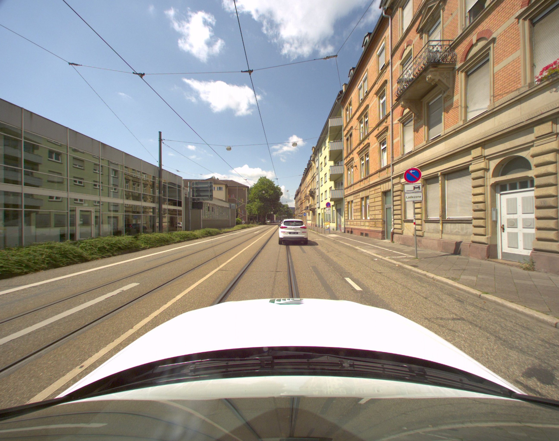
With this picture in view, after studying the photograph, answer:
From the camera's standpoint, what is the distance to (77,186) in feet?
82.7

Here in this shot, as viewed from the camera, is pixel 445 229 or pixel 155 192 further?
pixel 155 192

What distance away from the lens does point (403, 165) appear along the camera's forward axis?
1207 cm

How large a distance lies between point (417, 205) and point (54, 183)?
32.7 metres

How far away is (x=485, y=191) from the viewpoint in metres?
7.17

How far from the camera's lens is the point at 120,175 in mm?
21023

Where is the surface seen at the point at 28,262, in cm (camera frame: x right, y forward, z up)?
(-797, 653, -133)

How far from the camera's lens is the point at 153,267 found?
6907 mm

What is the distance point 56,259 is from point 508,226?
50.2 feet

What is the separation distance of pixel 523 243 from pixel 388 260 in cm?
375

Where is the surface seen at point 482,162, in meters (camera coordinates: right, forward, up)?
(6.81, 7.15, 1.92)

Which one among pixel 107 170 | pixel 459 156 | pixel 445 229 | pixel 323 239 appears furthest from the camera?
pixel 107 170

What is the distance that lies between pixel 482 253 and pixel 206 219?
34493 millimetres

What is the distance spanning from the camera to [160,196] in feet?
70.4

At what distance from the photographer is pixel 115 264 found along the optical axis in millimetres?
7394

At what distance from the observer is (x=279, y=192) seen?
76907 millimetres

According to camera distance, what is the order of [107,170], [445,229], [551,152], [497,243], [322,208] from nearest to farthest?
1. [551,152]
2. [497,243]
3. [445,229]
4. [107,170]
5. [322,208]

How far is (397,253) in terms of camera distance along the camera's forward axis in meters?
9.00

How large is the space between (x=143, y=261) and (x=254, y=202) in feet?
208

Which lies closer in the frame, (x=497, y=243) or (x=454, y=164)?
(x=497, y=243)

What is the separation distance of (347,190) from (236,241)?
44.2ft

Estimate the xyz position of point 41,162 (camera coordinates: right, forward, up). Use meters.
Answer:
(-19.58, 16.90, 4.52)

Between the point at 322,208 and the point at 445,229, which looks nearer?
the point at 445,229
